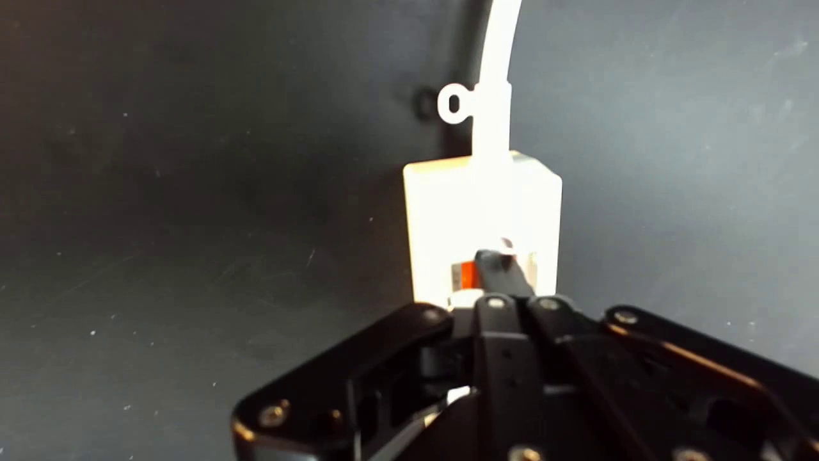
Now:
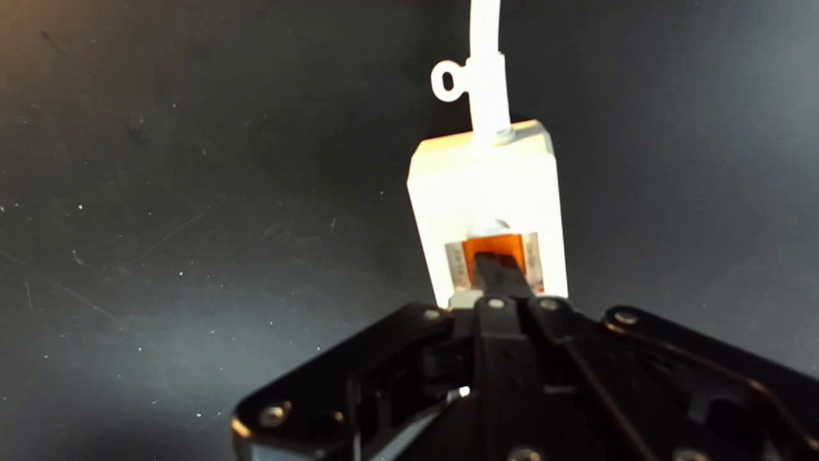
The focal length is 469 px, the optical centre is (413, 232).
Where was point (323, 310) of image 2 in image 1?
[284, 359]
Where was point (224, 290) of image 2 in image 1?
[156, 348]
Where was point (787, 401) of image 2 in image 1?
on the gripper
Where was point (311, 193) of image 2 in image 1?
[289, 222]
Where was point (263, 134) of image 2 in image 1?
[240, 154]
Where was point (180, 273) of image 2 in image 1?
[94, 330]
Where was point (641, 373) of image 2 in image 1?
on the gripper
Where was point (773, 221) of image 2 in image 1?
[693, 237]
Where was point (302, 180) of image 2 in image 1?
[281, 207]
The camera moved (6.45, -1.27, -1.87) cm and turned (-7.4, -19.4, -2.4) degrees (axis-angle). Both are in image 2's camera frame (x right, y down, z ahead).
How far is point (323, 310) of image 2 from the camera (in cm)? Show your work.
In image 1: (284, 359)
Lens distortion: small
Corrected for the turn = (284, 359) rotated by (7.4, 19.4, 2.4) degrees = (444, 290)
Parallax in x = 444 - 323 = 121 px
Pixels from centre = 444 - 413 = 31 px
Depth = (focal length * move right - pixels from centre * move ahead) / parallax = (469 * 6.45 - 31 * (-1.87)) / 121 = (3025.05 - (-57.97)) / 121 = 3083.02 / 121 = 25.5 cm
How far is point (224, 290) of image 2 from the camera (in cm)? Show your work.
In image 1: (156, 348)
Lens distortion: small
Corrected for the turn = (156, 348) rotated by (7.4, 19.4, 2.4) degrees = (336, 269)
Parallax in x = 336 - 224 = 112 px
Pixels from centre = 336 - 413 = -77 px
Depth = (focal length * move right - pixels from centre * move ahead) / parallax = (469 * 6.45 - (-77) * (-1.87)) / 112 = (3025.05 - 143.99) / 112 = 2881.06 / 112 = 25.7 cm
